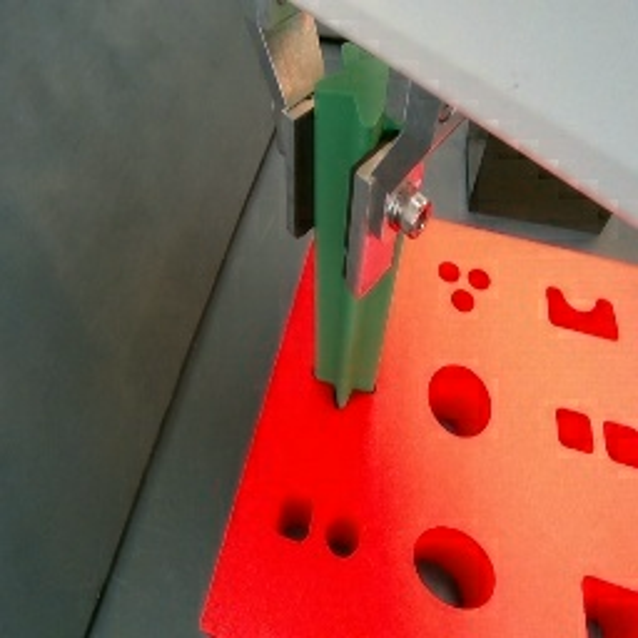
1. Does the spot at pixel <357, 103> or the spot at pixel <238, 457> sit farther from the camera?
The spot at pixel <238, 457>
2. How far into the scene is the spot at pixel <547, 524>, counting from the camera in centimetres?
18.8 centimetres
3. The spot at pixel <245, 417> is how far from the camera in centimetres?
27.1 centimetres
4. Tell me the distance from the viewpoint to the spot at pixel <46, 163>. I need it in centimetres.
24.0 centimetres
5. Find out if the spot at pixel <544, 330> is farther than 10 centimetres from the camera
Yes
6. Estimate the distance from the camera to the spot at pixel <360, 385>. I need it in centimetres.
21.4 centimetres
